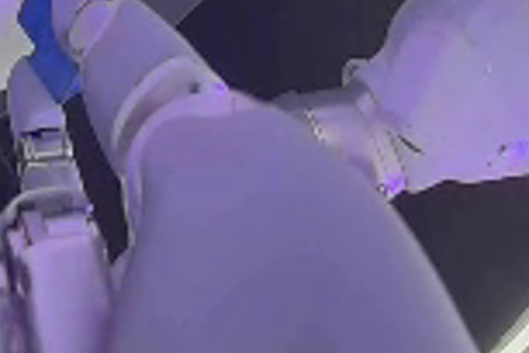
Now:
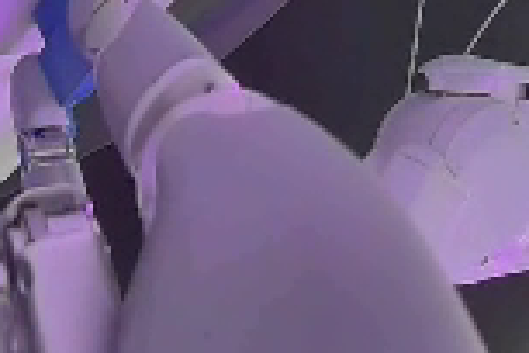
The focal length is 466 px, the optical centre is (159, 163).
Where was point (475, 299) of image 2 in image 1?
[481, 231]
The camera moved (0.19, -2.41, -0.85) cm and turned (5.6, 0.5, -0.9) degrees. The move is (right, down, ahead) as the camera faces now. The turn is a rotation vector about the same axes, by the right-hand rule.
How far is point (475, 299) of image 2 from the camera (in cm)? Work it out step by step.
Match in image 1: (481, 231)
Lens distortion: too large to triangulate
Depth by eye: about 95.0 cm
